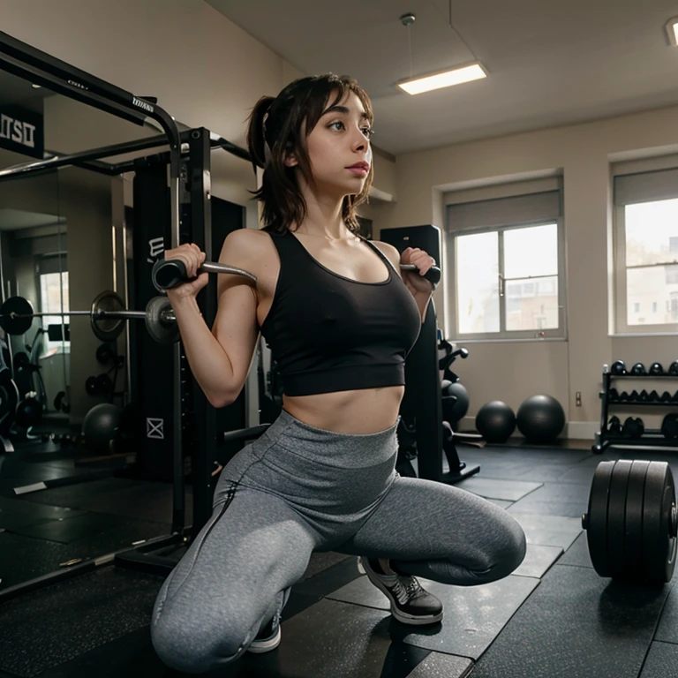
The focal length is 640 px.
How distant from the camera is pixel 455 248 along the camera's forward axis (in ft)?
20.9

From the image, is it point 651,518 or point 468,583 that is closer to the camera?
point 468,583

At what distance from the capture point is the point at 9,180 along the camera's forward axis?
319cm

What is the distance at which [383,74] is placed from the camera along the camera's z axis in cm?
457

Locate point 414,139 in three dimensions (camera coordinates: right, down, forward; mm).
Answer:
(699, -1852, 5906)

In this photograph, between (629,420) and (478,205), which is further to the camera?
(478,205)

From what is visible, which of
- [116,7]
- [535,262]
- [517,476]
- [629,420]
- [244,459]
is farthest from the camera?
[535,262]

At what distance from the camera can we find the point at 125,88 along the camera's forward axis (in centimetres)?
318

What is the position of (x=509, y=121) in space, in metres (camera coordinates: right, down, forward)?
(1.48, -1.88, 5.51)

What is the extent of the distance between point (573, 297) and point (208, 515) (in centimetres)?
422

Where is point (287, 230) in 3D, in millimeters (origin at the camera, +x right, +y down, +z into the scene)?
(-103, -216, 1275)

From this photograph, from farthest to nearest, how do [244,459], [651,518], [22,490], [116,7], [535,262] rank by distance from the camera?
[535,262] > [116,7] > [22,490] > [651,518] > [244,459]

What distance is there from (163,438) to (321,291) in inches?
87.0

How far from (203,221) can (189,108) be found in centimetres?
171

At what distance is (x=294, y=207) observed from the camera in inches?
50.8

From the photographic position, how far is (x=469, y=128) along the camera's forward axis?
5.66 metres

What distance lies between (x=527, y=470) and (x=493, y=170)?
304 cm

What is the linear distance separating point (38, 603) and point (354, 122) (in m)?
1.66

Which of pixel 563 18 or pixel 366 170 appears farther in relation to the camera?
pixel 563 18

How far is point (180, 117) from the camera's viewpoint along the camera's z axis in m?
3.56

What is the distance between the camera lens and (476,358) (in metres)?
5.97

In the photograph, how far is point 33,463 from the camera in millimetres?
3516

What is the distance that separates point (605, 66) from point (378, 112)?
5.69 ft
